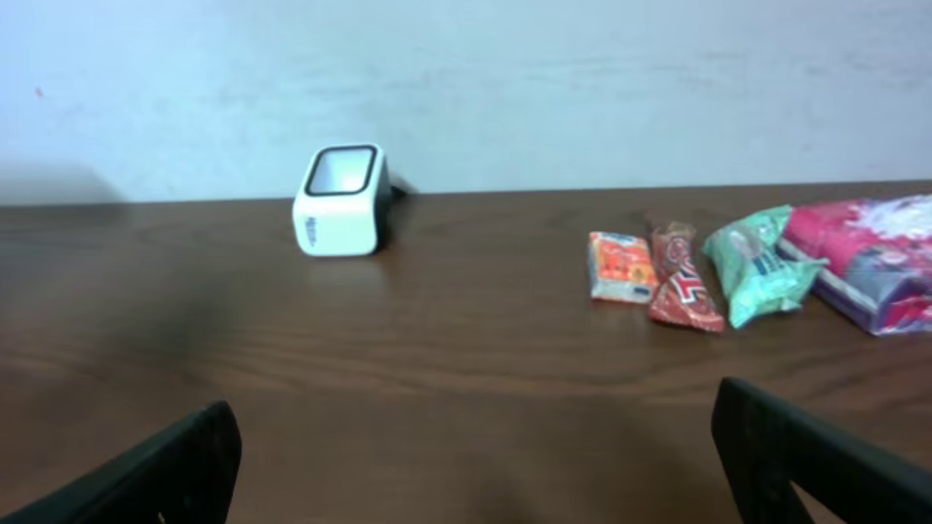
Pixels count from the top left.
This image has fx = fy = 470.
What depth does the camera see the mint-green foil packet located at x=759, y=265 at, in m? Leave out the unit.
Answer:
0.363
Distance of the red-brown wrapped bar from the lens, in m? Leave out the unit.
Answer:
0.372
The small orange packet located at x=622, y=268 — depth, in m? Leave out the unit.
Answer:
0.394
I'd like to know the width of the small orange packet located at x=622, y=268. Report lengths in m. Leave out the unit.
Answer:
0.052
